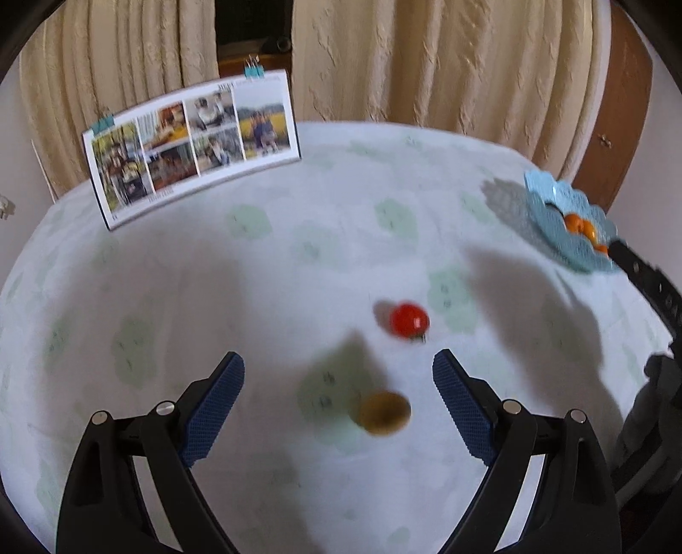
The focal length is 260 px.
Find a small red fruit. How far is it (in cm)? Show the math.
Position in the image: (410, 322)
Edge pixels: (405, 338), (413, 304)
Span in pixels = √((413 − 405)² + (338 − 304)²) = 35 px
Real span ≈ 2.3 cm
Distance = focal length × real span / span in pixels = 260 × 2.3 / 35 = 17.1 cm
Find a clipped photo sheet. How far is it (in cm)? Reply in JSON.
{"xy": [186, 141], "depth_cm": 25.6}
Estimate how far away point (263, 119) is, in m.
0.298
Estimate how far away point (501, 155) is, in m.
0.474
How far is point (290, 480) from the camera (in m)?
0.111
